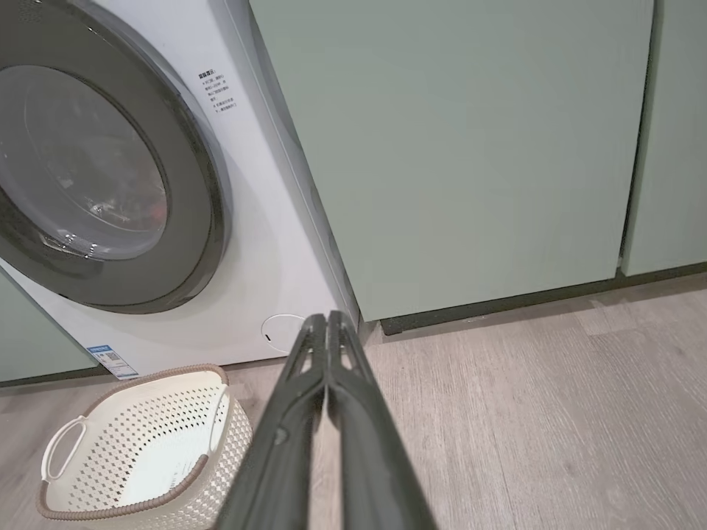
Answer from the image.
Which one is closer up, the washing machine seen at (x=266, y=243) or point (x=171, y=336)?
washing machine seen at (x=266, y=243)

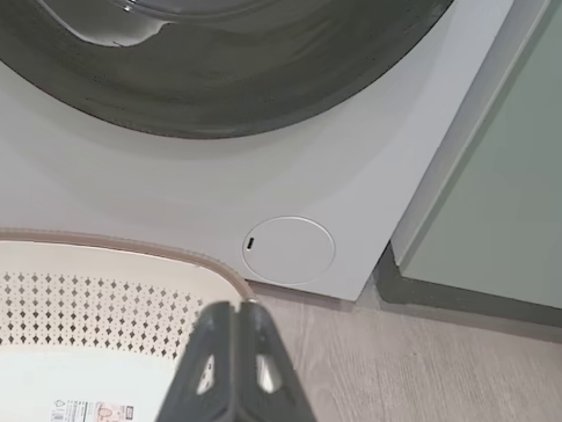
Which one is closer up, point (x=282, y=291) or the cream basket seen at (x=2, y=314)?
cream basket seen at (x=2, y=314)

